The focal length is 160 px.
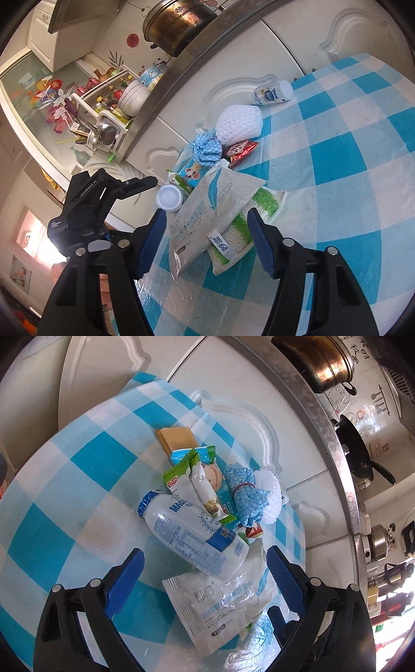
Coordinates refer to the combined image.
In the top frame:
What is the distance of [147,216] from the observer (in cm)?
82.7

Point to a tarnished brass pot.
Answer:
(176, 23)

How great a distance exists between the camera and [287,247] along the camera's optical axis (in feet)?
0.225

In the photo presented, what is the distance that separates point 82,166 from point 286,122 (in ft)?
2.969

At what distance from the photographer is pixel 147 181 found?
18.5 cm

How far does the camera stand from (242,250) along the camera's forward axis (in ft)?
0.399

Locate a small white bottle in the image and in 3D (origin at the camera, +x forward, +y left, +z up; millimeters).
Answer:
(271, 94), at (246, -112, 137)

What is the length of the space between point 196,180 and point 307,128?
0.197 meters

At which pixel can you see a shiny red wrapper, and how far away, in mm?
[239,151], 228 mm

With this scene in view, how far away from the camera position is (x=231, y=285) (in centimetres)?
12.3

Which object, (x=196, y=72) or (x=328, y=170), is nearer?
(x=328, y=170)

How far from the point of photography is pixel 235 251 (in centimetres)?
12.3

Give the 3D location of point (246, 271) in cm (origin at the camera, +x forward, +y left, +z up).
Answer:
(12.3, -3.5, -9.3)

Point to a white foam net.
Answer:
[238, 123]

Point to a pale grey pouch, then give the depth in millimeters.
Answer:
(207, 207), 168 millimeters

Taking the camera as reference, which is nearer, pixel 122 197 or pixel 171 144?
pixel 122 197

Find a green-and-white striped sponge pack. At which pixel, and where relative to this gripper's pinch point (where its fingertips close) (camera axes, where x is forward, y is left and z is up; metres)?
(239, 232), offset (0.002, -0.026, -0.018)

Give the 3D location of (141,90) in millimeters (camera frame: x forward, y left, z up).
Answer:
(479, 238, 287)

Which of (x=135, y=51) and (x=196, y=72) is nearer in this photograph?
(x=196, y=72)

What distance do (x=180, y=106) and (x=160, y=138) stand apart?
0.170 m

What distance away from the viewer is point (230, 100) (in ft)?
1.217

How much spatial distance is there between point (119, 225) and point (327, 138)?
848mm

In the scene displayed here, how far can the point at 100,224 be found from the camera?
167 mm
